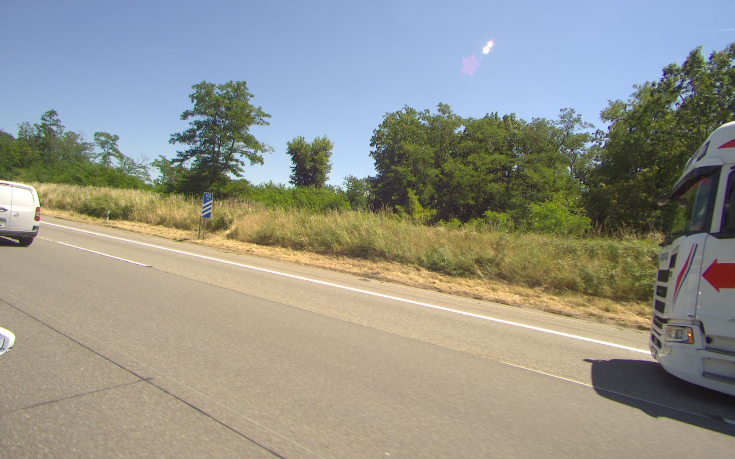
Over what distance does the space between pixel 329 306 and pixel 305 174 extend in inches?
2707

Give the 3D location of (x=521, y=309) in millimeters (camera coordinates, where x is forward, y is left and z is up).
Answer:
(12233, -4924, -2174)

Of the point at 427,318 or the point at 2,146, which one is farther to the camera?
the point at 2,146

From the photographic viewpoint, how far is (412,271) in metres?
16.2

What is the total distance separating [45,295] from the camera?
19.7 ft

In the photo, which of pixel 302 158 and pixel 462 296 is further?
pixel 302 158

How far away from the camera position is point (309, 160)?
7566cm

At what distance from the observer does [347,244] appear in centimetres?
1869

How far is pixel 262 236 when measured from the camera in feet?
70.6

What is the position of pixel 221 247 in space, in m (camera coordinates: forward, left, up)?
(20.99, 8.20, -0.40)

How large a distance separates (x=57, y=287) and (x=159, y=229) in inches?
863

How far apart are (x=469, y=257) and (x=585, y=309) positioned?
489 centimetres

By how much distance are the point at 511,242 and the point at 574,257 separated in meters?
2.48

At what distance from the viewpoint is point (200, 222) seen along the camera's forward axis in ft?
75.6

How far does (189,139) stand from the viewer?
133 ft

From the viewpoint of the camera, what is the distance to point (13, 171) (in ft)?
221

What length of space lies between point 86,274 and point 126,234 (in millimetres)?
18761

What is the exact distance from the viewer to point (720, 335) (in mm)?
5057

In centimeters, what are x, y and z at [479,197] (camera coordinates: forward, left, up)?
(3790, -1111, 408)

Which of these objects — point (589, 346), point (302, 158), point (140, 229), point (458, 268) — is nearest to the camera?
point (589, 346)

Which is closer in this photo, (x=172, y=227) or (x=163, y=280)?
(x=163, y=280)

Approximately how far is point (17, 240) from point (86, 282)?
4.41 metres

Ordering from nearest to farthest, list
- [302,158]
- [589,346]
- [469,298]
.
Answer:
[589,346], [469,298], [302,158]
